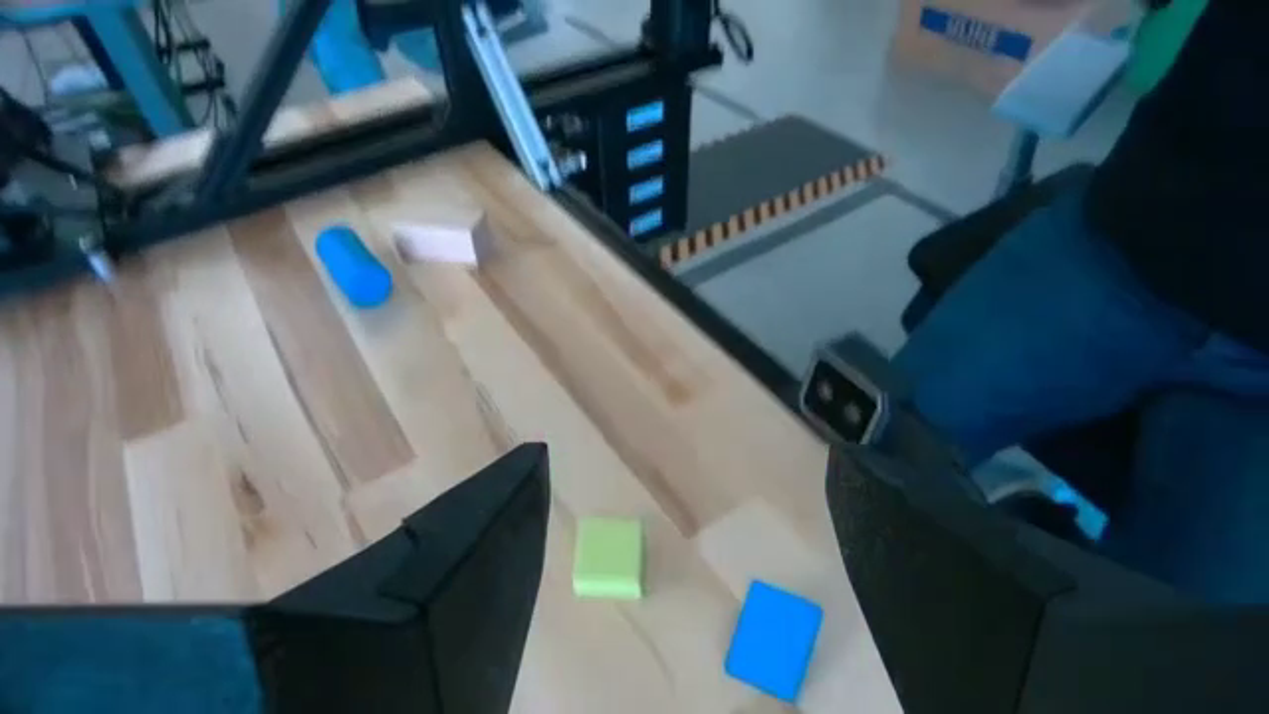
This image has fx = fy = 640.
For my lab report, what is the width of the light green block seen at 605,558?
roughly 2.9 centimetres
What is the distance between the camera and the blue block seen at 778,627?
roughly 25.1 centimetres
Find the depth of the light green block seen at 605,558.
roughly 28.3 centimetres
